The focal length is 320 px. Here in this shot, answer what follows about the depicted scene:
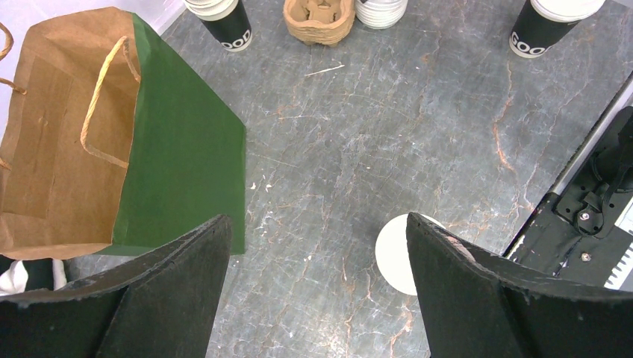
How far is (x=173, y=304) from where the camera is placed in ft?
0.295

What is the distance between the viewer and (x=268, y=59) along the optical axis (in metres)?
0.573

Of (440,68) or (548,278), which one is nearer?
(548,278)

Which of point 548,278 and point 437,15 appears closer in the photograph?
point 548,278

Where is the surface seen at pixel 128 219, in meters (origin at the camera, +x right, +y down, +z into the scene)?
(-0.148, 0.030, 0.246)

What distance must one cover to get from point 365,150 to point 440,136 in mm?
117

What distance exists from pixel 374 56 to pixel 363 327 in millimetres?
429

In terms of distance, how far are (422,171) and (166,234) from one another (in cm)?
36.0

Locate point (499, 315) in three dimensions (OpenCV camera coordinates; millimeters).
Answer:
(39, 30, 71)

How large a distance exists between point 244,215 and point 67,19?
0.314 meters

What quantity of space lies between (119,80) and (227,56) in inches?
9.32

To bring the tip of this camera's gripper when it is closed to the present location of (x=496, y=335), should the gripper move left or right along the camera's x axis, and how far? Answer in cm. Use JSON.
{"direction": "right", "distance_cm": 4.1}

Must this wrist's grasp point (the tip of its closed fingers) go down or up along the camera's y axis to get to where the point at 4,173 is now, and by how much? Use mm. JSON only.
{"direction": "up", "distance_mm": 24}

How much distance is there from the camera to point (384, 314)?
44.7 cm

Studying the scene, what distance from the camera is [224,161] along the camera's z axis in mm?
438

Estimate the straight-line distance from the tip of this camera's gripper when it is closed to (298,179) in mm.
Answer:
364

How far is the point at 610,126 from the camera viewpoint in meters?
0.468

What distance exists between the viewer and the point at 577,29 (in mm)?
517

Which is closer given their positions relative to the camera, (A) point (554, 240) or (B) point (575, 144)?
(A) point (554, 240)

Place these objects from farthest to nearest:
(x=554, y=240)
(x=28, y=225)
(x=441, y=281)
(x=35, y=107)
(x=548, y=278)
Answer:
(x=554, y=240) → (x=35, y=107) → (x=28, y=225) → (x=441, y=281) → (x=548, y=278)

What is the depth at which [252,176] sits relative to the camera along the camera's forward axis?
1.710ft

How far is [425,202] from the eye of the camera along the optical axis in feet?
1.567

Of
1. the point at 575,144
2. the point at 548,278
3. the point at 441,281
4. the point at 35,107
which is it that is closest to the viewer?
the point at 548,278

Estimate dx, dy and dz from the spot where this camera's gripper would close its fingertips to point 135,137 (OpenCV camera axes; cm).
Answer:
(-14.7, -5.3, 10.7)

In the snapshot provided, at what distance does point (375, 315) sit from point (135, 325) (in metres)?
0.424

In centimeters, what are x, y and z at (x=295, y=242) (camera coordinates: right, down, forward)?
(-4.0, 9.3, 48.7)

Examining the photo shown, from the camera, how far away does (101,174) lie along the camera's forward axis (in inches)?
14.45
